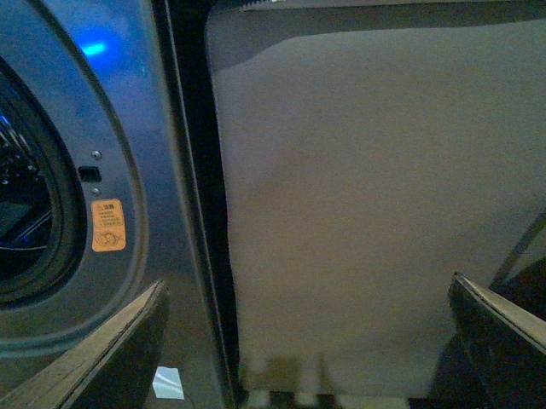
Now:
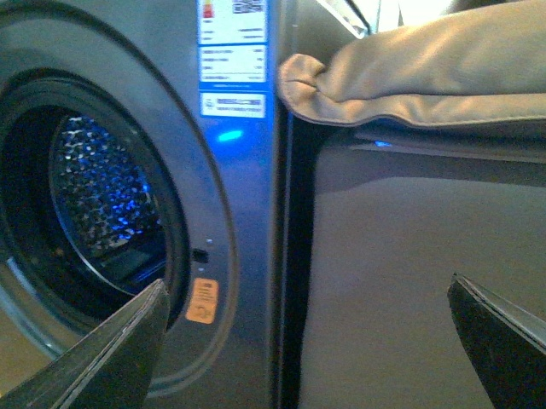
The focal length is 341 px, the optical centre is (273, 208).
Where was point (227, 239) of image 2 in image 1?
[118, 145]
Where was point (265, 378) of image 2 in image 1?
[198, 287]
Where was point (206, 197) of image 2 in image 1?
[76, 96]
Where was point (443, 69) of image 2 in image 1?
out of view
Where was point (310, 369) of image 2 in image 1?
[240, 266]
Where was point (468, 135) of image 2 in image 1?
out of view
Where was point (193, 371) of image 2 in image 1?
[117, 303]
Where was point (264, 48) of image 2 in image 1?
out of view
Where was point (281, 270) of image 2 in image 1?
[191, 170]
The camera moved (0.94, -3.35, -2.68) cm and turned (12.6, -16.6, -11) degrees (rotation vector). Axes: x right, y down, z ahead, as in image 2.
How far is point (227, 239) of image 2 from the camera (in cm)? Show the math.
In image 1: (118, 145)
Lens distortion: small
With the camera's turn undone = (118, 145) rotated by (-12.6, 16.6, 11) degrees = (234, 206)
Disparity in y = 206 - 239 = -33 px
Pixels from centre = 206 - 208 = -2 px
Depth = (focal length · move down - pixels from centre · move ahead) / disparity = (341 · (-3.35) - (-2) · (-2.68)) / (-33) = (-1142.35 - 5.36) / (-33) = -1147.71 / (-33) = 34.8 cm
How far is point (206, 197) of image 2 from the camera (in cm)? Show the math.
In image 1: (76, 96)
Lens distortion: small
With the camera's turn undone = (76, 96) rotated by (-12.6, 16.6, 11) degrees = (212, 160)
Disparity in y = 160 - 197 = -37 px
Pixels from centre = 160 - 208 = -48 px
Depth = (focal length · move down - pixels from centre · move ahead) / disparity = (341 · (-3.35) - (-48) · (-2.68)) / (-37) = (-1142.35 - 128.64) / (-37) = -1270.99 / (-37) = 34.4 cm
